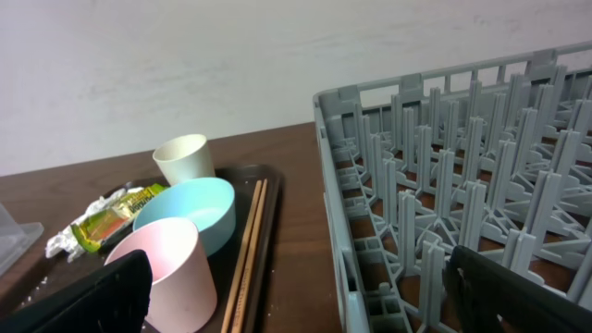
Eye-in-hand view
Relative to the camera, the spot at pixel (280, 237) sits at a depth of 343 millimetres.
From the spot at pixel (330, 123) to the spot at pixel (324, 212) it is 160 millimetres.
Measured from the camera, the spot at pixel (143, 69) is 571 millimetres away.
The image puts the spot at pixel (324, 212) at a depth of 367 millimetres.
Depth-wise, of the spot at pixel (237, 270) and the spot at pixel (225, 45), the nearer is the spot at pixel (237, 270).
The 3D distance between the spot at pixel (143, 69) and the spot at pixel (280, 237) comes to 442 millimetres.
